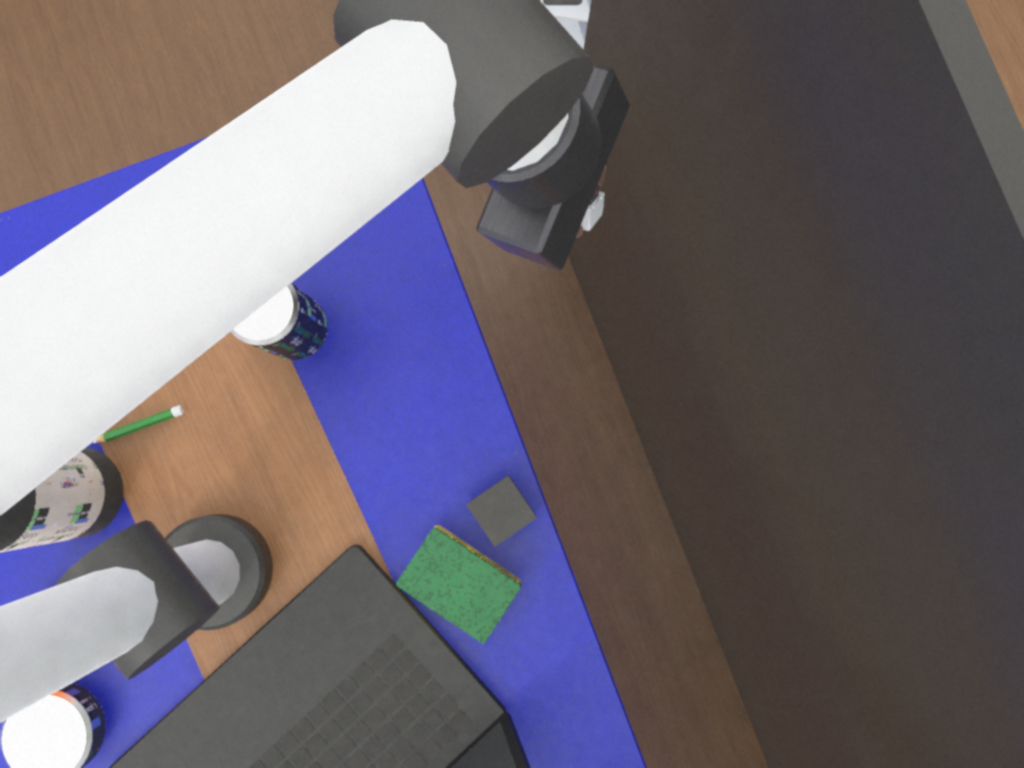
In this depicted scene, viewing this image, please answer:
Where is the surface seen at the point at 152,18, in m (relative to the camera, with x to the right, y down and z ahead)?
(-0.765, -0.778, 1.843)

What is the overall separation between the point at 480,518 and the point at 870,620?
364 millimetres

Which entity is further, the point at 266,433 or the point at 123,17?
the point at 123,17

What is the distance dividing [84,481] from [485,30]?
23.95 inches

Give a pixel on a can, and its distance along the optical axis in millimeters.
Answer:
(286, 325), 739 millimeters

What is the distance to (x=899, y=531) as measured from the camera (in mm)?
643

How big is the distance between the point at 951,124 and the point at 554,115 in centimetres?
18.6

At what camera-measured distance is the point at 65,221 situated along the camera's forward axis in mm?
874

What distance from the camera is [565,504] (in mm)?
1750

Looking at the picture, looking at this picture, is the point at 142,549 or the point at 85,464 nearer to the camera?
the point at 142,549

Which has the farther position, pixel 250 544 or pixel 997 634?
pixel 250 544

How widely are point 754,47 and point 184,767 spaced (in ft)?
2.58

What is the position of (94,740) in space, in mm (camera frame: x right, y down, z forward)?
(-388, 332, 806)

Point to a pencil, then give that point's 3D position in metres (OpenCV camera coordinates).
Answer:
[140, 424], at (-0.363, 0.040, 0.846)

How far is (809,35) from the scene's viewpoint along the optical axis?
0.50 m

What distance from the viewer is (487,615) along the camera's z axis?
0.80m

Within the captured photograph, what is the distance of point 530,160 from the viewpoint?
1.479 ft

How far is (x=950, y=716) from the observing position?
26.75 inches

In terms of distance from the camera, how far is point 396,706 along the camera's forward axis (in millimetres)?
818
